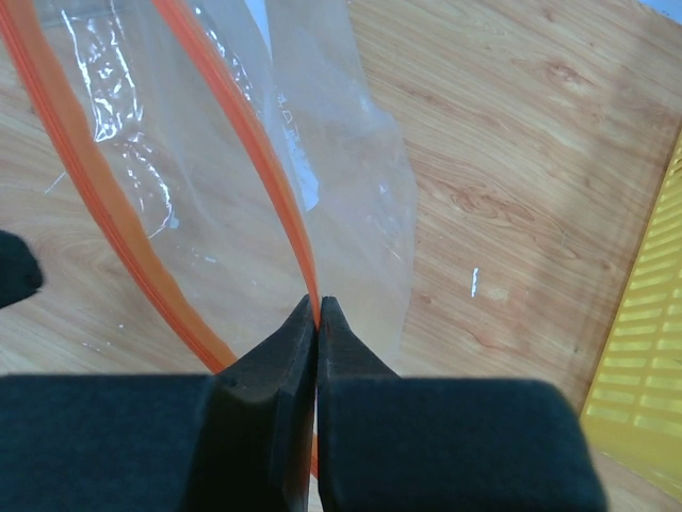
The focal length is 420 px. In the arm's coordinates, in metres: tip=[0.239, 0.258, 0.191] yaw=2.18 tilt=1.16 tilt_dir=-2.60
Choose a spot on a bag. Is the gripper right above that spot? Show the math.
Bag: pixel (228, 149)
Going straight down, the gripper lands at: (289, 343)
Offset right in the image ≈ -0.057 m
Offset up in the image ≈ 0.157 m
Image right, in the arm's axes = (cos(yaw), sin(yaw)) = (cos(2.18), sin(2.18)) = (-0.572, 0.820)
Image up, in the arm's axes = (-sin(yaw), cos(yaw)) = (-0.820, -0.572)
Move = offset right × image right + offset up × image up = -0.057 × (-0.572, 0.820) + 0.157 × (-0.820, -0.572) = (-0.096, -0.137) m
Goal = tip + move = (0.239, 0.258) + (-0.096, -0.137) = (0.143, 0.121) m
Length of the move = √((-0.096)² + (-0.137)²) = 0.167 m
Lined up (within 0.02 m)? 0.167 ≥ 0.02, so no
